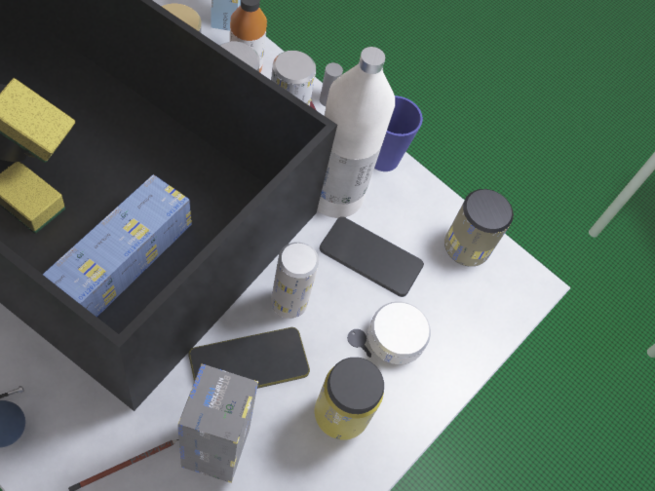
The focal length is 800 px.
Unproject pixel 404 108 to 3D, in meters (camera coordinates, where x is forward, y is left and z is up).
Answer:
(1.225, -0.119, 0.211)

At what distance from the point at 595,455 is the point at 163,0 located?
4.814ft

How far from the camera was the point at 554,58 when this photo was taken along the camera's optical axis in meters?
2.64

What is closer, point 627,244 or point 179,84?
point 179,84

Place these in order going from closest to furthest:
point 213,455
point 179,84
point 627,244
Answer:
1. point 213,455
2. point 179,84
3. point 627,244

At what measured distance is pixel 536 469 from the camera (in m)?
1.94

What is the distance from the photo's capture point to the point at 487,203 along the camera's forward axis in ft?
3.74

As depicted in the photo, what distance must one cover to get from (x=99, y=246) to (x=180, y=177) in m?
0.20

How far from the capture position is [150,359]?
0.96m

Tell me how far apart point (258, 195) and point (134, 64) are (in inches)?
15.88

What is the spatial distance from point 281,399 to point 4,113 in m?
0.53

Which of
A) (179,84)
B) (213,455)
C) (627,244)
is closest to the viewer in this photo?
(213,455)

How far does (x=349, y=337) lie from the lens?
44.23 inches

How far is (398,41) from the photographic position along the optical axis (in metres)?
2.58

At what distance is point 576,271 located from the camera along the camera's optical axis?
223.8cm

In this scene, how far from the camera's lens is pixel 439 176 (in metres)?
2.33

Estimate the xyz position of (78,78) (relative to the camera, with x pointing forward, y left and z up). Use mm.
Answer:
(1280, 401, 269)

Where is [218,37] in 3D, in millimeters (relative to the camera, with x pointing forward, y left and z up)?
(1368, 187, 358)

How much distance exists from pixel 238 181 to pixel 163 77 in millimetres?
192

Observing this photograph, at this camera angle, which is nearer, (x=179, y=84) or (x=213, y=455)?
(x=213, y=455)

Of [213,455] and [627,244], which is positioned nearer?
[213,455]

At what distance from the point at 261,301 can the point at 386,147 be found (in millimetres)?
303

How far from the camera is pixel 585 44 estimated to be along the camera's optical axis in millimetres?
2692
